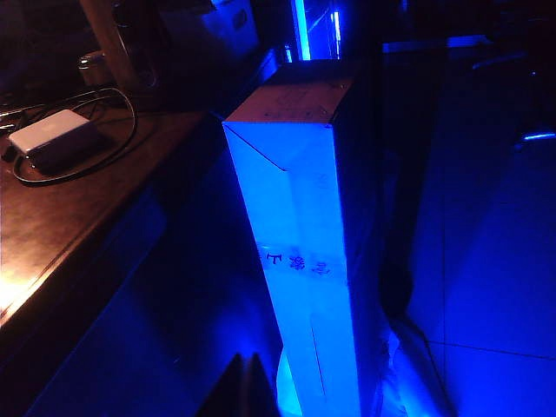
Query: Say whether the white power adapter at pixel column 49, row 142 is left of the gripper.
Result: yep
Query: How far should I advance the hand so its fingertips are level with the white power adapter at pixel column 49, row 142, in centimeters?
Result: That'd be 34.4 cm.
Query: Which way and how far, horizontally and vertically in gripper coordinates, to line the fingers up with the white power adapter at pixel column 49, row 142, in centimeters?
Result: Go 25.7 cm left and 8.7 cm down.
